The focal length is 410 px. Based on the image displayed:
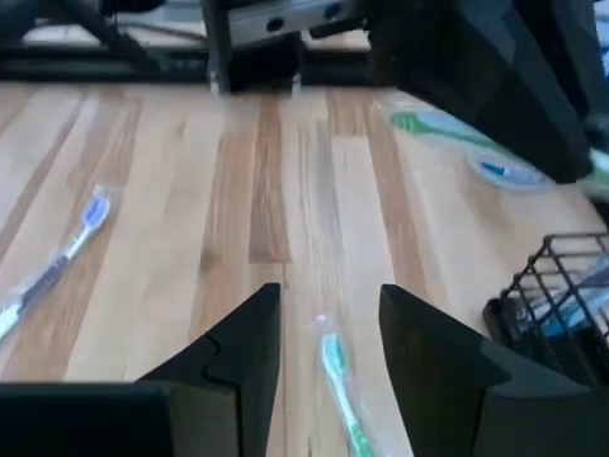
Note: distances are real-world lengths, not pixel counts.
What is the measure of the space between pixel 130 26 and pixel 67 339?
52.5 cm

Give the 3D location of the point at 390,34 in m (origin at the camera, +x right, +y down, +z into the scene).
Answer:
(0.028, -0.063, 0.134)

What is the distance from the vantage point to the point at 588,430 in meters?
0.042

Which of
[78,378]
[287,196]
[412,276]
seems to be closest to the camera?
[78,378]

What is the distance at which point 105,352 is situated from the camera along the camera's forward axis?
31.1 cm

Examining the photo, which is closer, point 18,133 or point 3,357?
point 3,357

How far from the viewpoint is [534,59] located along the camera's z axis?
0.119m

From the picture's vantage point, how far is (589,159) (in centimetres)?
11.6

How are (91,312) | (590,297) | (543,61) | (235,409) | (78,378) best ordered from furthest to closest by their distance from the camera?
(91,312) → (78,378) → (590,297) → (543,61) → (235,409)

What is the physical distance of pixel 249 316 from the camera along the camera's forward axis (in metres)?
0.082

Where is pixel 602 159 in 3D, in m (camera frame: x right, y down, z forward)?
(0.083, -0.019, 0.117)

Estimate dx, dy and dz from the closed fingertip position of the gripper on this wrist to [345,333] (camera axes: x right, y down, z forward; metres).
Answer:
(0.026, 0.066, 0.224)

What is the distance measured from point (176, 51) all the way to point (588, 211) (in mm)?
546

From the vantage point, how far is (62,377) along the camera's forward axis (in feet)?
0.974

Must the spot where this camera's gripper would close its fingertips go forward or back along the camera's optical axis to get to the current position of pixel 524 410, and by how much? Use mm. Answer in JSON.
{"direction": "back", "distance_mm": 58}

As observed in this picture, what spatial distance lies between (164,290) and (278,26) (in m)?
0.270

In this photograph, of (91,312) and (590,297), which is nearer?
(590,297)

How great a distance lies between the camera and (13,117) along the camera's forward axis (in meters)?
0.487

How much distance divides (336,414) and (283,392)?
0.041 metres

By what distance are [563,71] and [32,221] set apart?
1.418ft

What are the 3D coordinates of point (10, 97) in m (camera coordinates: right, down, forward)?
(-0.378, -0.169, 0.513)

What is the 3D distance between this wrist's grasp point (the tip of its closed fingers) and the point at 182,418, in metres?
0.075

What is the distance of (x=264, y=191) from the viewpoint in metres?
0.431

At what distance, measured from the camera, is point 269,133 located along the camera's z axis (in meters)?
0.491

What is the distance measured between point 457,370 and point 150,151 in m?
0.455

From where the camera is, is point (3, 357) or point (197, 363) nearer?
point (197, 363)

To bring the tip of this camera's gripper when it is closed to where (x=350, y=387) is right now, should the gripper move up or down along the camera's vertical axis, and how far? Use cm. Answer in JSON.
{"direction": "down", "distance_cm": 9.9}
